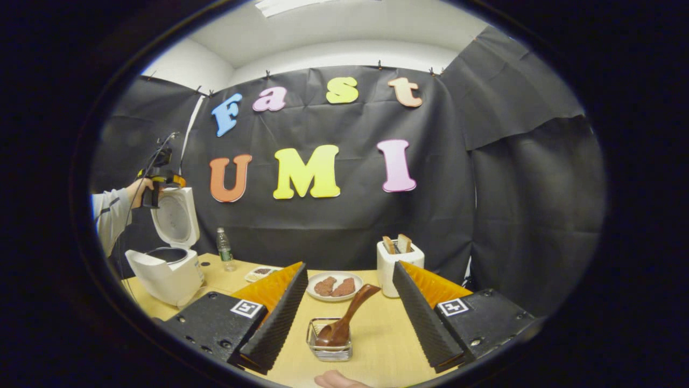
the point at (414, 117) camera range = 35 in
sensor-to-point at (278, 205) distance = 36 in
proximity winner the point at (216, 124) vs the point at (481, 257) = The point at (481, 257)
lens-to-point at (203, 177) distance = 35 in
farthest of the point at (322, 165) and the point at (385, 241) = The point at (322, 165)
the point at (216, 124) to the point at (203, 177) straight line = 18 in
